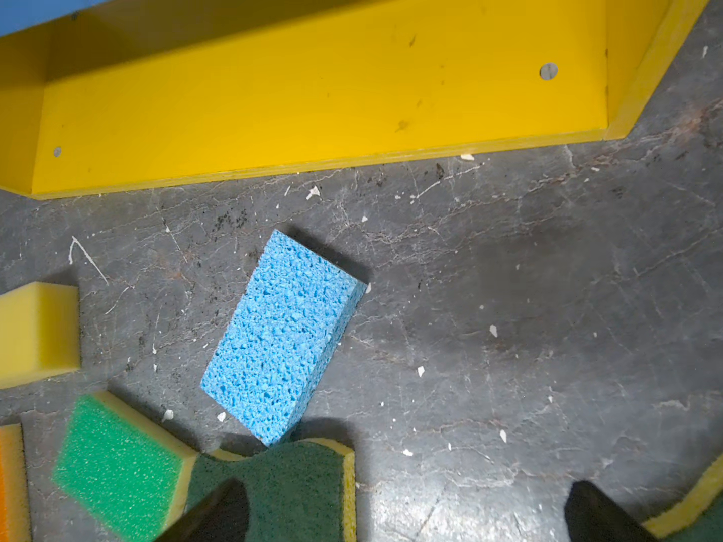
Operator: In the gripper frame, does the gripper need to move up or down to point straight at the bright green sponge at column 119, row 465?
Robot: Down.
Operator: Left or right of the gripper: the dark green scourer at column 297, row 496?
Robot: Left.
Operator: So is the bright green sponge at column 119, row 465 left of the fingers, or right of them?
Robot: Left.
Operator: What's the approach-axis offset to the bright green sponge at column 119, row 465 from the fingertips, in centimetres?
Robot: Around 11.2 centimetres.
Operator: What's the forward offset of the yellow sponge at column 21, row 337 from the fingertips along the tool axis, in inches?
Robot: Around 7.0 inches.
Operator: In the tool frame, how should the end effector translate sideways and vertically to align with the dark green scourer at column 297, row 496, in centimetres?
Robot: 6.4 centimetres left and 10.0 centimetres down.
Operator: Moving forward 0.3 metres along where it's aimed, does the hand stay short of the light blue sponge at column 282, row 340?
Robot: No.
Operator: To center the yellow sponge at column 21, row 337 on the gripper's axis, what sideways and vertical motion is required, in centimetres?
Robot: 31.6 centimetres left and 6.2 centimetres down.
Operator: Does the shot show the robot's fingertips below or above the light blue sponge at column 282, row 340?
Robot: Below.
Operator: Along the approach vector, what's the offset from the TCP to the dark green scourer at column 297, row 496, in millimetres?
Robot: Around 71 millimetres.
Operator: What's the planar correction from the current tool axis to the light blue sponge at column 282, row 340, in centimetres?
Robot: 8.2 centimetres left and 3.7 centimetres down.
